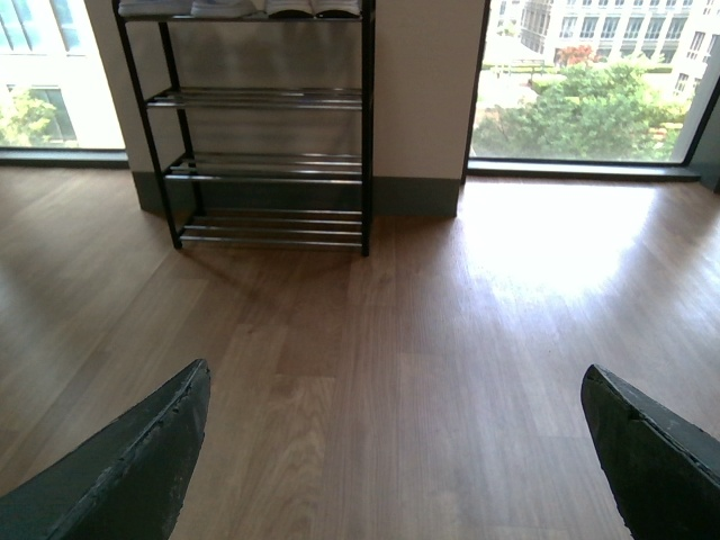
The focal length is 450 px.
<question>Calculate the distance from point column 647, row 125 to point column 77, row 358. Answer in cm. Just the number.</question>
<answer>166.3</answer>
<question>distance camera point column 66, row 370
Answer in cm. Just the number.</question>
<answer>77.1</answer>
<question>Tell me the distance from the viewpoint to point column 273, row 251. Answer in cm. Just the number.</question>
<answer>110.4</answer>
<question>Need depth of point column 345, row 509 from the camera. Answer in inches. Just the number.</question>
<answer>22.9</answer>
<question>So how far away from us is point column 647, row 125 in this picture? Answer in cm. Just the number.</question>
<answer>140.4</answer>
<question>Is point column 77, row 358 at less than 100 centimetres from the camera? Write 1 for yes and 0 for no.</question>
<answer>1</answer>
